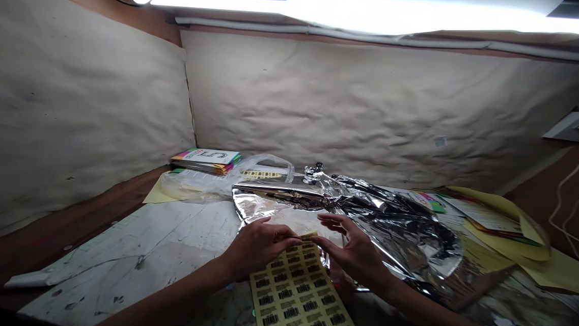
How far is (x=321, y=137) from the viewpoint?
0.583 meters

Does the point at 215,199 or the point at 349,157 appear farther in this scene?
the point at 349,157

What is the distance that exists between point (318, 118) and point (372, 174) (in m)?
0.359

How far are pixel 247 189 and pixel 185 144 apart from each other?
37.0 cm

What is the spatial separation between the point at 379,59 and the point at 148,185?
0.796m

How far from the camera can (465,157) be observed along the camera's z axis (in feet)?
1.912

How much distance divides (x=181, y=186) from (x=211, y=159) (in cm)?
14.8

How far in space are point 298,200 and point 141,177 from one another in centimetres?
48.6

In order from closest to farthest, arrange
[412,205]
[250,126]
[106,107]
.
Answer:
[106,107] → [412,205] → [250,126]

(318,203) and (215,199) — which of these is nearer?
(215,199)

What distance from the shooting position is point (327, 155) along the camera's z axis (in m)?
0.625

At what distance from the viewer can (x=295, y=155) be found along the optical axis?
64.0 centimetres

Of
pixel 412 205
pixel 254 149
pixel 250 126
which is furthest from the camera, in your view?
pixel 254 149

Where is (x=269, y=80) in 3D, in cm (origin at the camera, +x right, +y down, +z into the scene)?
(-6.2, -33.1, 49.0)

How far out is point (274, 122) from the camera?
0.566 m

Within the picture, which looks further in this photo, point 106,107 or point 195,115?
point 195,115

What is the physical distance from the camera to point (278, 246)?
0.853ft

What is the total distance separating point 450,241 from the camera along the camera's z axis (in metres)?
0.399

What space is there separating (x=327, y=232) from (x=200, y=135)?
64.1 cm

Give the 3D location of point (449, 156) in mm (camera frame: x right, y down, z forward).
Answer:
(537, -27, 581)

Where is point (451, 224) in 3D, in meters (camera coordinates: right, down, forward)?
(0.493, 0.250, 0.518)

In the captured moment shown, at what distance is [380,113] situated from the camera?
51.4 cm

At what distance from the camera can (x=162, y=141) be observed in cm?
48.1
